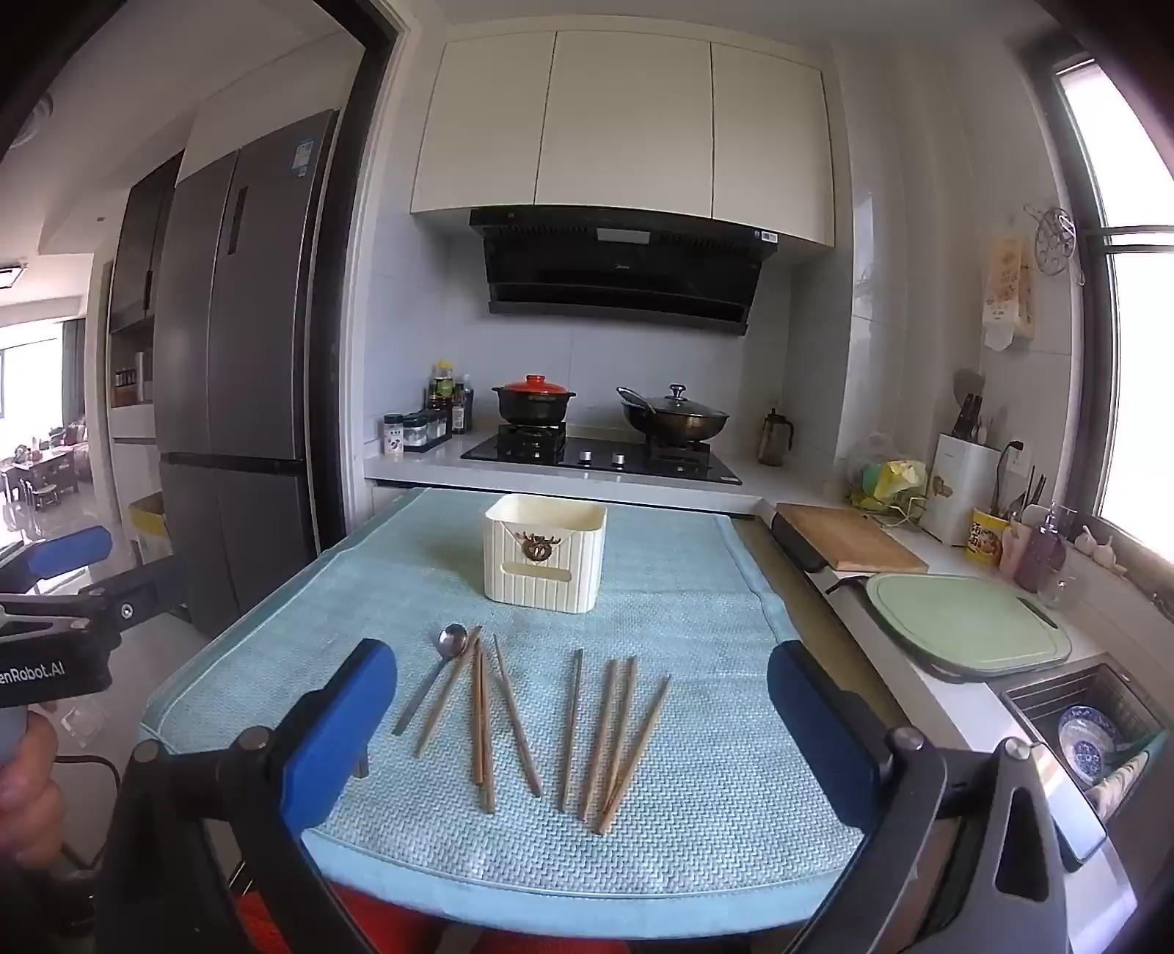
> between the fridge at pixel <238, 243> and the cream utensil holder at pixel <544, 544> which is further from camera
the fridge
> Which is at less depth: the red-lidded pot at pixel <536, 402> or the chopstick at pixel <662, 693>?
the chopstick
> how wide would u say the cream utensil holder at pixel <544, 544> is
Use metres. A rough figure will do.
0.16m
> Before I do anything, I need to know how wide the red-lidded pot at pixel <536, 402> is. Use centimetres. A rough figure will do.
21cm
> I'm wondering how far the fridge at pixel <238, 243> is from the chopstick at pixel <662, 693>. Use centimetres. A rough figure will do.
156cm
